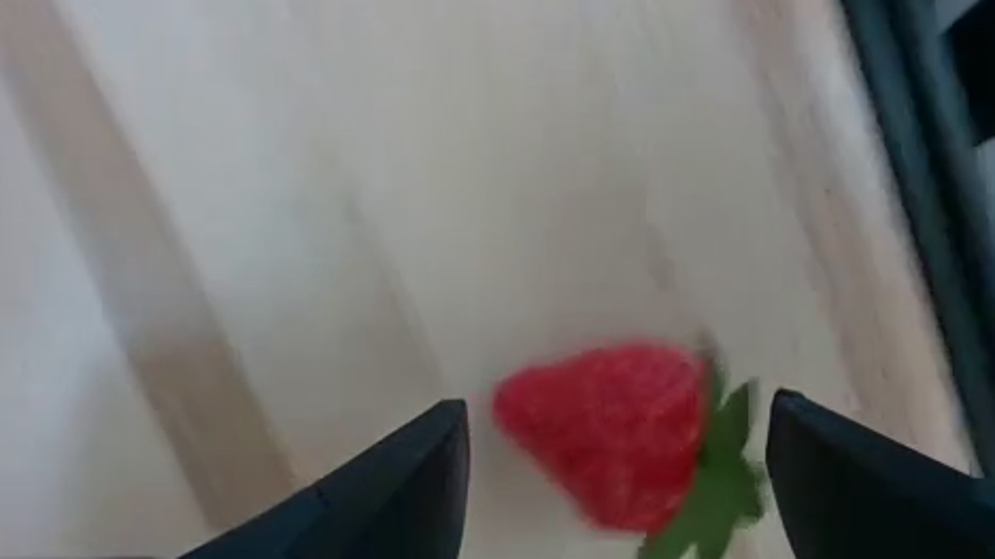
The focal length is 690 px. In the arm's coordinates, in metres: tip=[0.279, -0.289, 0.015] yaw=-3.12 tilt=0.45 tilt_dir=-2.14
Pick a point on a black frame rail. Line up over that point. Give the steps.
Black frame rail: at (928, 196)
Where the gripper would land: (597, 419)
Error right in the picture ≈ 0.078 m
Error up in the picture ≈ 0.042 m
Picture right, in the arm's axes = (cos(yaw), sin(yaw)) = (cos(-3.12), sin(-3.12)) = (-1.000, -0.022)
Picture up, in the arm's axes = (-sin(yaw), cos(yaw)) = (0.022, -1.000)
Move = error right * picture right + error up * picture up = 0.078 * (-1.000, -0.022) + 0.042 * (0.022, -1.000) = (-0.077, -0.044) m
Target = tip + move = (0.279, -0.289) + (-0.077, -0.044) = (0.202, -0.333) m
Distance to move = sqrt((-0.077)^2 + (-0.044)^2) = 0.089 m
Lined up already (within 0.02 m)? 0.089 >= 0.02, so no
